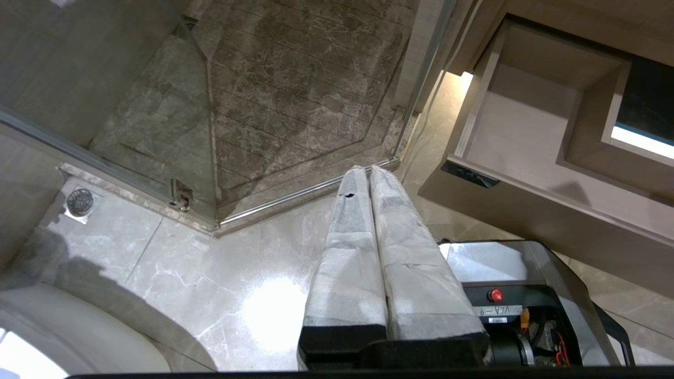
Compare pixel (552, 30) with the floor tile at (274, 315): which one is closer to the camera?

Pixel (552, 30).

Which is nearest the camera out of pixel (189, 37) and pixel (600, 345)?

Pixel (600, 345).

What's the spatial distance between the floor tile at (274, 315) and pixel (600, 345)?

72.4 cm.

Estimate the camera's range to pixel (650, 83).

87.5 cm.

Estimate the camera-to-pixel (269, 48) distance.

111.9 cm.

